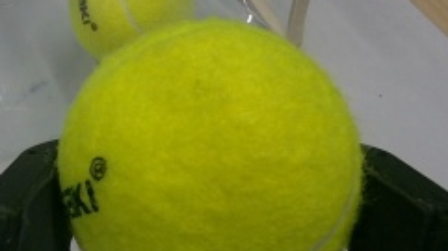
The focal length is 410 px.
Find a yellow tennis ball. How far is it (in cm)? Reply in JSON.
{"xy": [209, 158], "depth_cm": 6.6}
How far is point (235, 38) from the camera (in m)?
0.07
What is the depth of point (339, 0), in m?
0.29
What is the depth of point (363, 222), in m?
0.09
